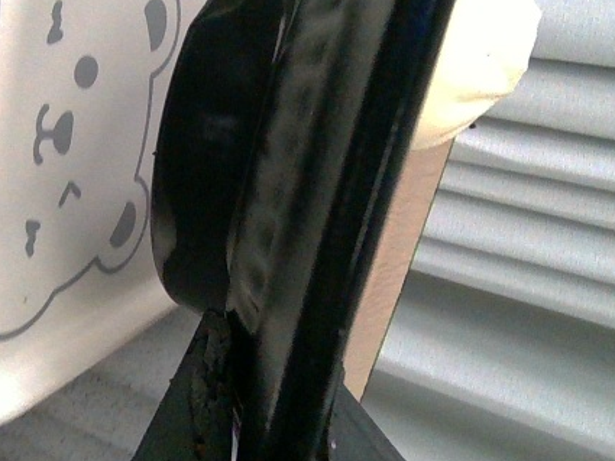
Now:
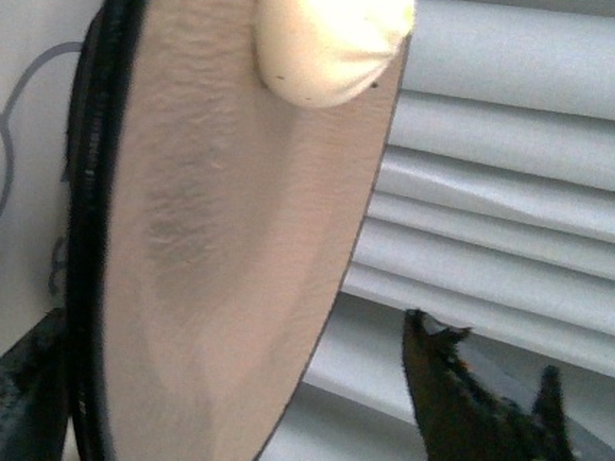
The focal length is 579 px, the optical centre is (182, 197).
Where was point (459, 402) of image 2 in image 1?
on the gripper
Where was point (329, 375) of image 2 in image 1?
hidden
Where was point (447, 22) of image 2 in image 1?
out of view
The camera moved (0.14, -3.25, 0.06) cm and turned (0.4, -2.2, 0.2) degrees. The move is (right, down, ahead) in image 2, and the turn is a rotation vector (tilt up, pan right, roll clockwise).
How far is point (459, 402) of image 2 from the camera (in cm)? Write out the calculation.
Same point in image 1: it moves with the camera, so can't triangulate
Depth ~ 8.2 cm
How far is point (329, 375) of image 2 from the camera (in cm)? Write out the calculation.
Same point in image 1: hidden, so can't triangulate
Depth ~ 43.7 cm
